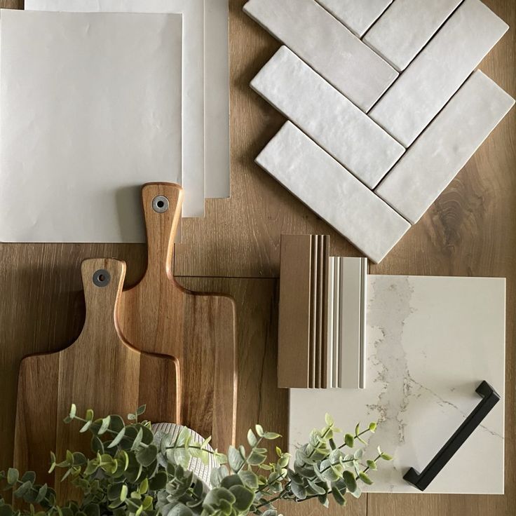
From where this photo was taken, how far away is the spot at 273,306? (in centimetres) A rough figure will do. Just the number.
118
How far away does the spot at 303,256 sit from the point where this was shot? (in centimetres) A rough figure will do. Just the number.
114
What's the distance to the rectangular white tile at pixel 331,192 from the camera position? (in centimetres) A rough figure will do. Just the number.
118
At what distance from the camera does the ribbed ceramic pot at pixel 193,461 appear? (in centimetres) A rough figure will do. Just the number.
103
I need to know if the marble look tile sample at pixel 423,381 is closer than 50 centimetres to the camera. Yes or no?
no
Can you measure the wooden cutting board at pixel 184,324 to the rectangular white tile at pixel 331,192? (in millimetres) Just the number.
248
